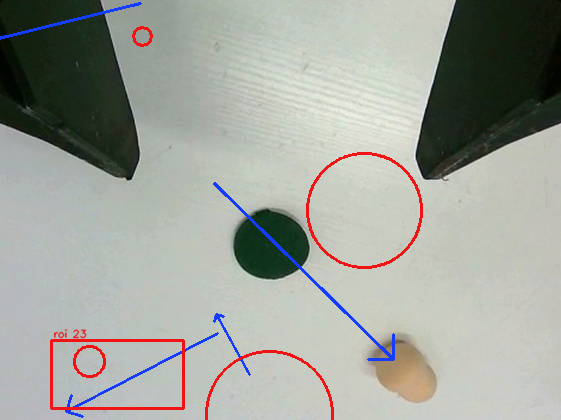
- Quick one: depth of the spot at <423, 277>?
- I'd say 0.348 m.
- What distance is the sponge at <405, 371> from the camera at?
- That's 0.342 m.
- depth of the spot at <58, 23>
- It's about 0.096 m away.
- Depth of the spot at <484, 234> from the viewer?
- It's 0.338 m away.
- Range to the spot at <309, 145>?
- The depth is 0.305 m.
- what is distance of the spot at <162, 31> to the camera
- Roughly 0.273 m.
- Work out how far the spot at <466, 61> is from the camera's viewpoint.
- Maybe 0.115 m.
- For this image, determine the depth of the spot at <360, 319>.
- 0.359 m or so.
